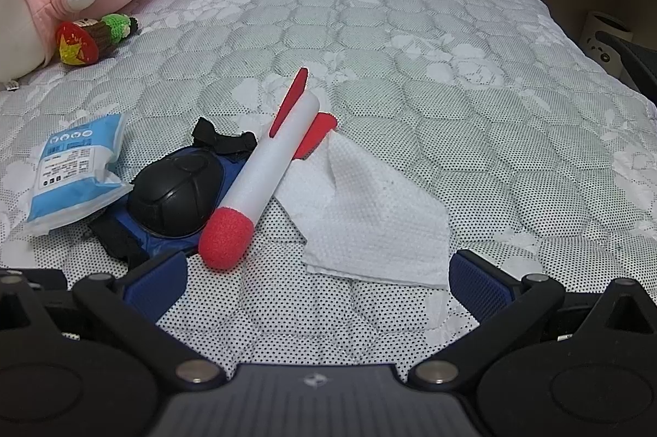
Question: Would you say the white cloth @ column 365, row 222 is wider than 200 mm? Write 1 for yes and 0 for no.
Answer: 0

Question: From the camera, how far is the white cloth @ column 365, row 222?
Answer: About 27 cm.

